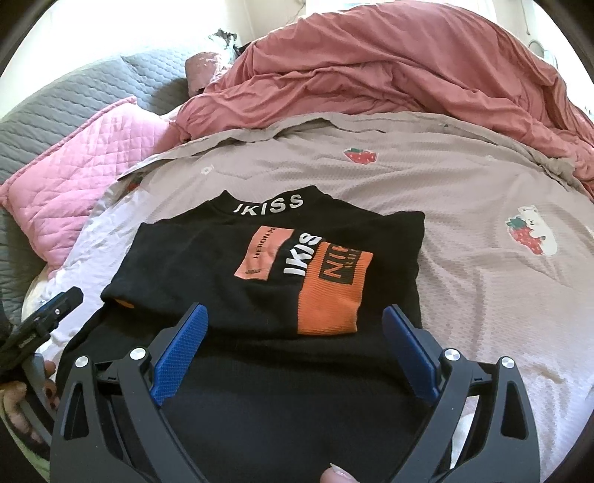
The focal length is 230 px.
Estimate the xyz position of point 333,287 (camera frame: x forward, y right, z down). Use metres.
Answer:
(0.183, 0.031, 0.035)

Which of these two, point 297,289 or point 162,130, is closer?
point 297,289

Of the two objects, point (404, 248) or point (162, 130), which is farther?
point (162, 130)

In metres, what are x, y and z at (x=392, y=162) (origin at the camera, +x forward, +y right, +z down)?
(0.315, 0.150, -0.127)

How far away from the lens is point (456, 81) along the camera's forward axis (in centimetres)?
32.8

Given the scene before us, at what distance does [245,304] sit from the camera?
0.185 metres

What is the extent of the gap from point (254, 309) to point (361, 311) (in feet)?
0.282

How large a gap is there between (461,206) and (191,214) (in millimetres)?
378

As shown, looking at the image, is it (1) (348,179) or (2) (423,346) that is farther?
(1) (348,179)

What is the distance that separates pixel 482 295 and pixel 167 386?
237 mm

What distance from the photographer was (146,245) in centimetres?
26.8

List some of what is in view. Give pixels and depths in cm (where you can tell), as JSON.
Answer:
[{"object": "wide bed", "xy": [464, 208], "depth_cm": 23.1}, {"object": "big rose duvet", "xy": [390, 74], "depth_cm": 39.6}, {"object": "black sweater", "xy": [267, 260], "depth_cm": 21.0}, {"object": "grey quilted headboard", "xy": [67, 112]}]

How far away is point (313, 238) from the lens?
216 millimetres

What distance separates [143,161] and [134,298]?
0.469 meters

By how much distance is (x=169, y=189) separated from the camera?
0.422 meters

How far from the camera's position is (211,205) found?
0.313m

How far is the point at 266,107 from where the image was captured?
48.0 cm

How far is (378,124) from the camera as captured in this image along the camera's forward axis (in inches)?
16.20
